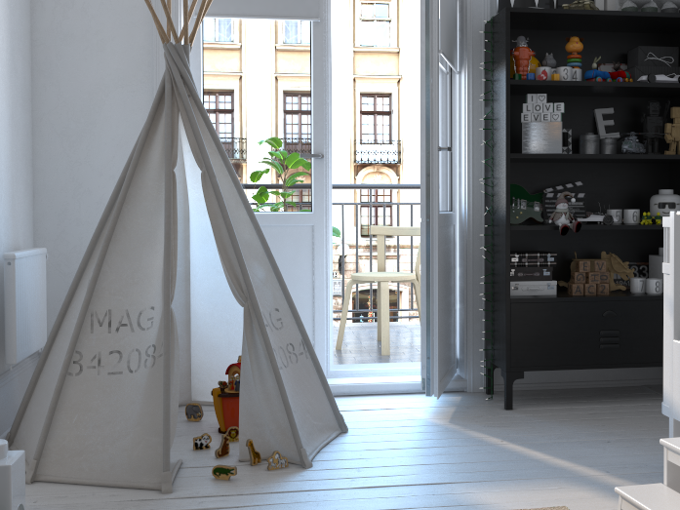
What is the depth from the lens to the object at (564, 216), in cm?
363.3
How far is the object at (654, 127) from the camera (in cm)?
390.0
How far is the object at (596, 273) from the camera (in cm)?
390.4
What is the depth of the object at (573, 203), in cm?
390.9
